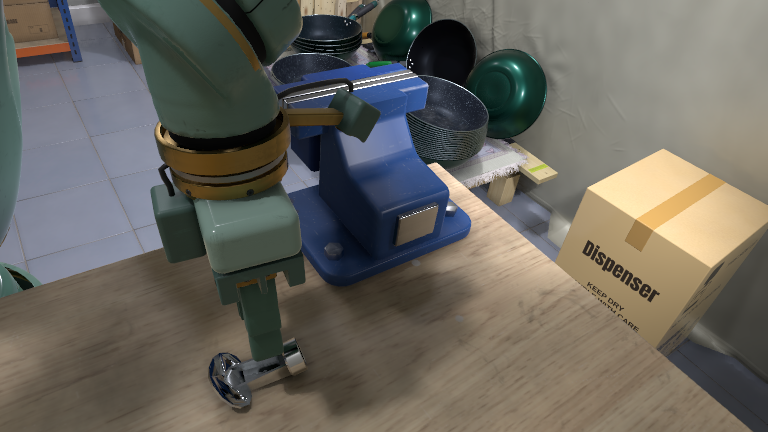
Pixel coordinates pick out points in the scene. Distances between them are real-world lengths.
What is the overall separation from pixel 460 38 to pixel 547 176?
0.69m

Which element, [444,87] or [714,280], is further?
[444,87]

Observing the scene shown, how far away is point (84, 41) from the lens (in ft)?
8.96

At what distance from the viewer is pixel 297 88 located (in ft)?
1.01

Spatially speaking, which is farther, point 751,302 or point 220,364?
point 751,302

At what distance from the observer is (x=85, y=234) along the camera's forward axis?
1.71 metres

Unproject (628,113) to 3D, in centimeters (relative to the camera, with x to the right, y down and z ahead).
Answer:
(74.5, -31.2, 166.0)

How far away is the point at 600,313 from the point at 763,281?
1.29m

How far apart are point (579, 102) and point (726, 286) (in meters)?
0.71

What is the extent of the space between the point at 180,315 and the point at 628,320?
121.5cm

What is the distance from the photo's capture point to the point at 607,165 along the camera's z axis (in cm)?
177.8

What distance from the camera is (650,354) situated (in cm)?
46.2

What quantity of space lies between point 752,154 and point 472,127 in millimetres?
773

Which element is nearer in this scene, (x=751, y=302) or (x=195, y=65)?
(x=195, y=65)

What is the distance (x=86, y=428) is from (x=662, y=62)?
162.7 centimetres

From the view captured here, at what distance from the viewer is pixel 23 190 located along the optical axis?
1838 mm

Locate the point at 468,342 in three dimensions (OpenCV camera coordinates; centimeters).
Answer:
(7.0, 10.5, 45.1)

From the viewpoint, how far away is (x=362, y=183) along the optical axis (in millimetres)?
479

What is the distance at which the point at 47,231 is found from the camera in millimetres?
1705

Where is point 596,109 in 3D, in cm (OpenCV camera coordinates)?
(68.1, -34.1, 174.6)

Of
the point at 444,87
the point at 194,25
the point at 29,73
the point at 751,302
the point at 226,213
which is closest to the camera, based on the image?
the point at 194,25

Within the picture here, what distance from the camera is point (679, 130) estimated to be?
1.55 m

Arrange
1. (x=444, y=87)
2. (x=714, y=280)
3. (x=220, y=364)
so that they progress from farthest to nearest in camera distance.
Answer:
(x=444, y=87), (x=714, y=280), (x=220, y=364)
